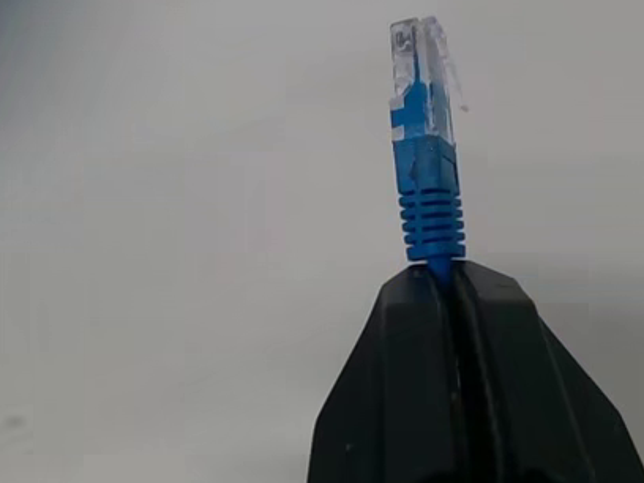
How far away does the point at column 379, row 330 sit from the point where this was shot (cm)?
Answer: 7.5 cm
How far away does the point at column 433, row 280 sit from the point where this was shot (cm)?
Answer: 8.8 cm
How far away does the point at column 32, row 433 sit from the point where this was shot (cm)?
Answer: 17.7 cm
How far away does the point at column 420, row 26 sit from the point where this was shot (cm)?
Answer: 10.3 cm
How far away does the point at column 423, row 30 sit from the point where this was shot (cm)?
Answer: 10.2 cm
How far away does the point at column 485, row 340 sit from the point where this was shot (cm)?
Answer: 6.9 cm
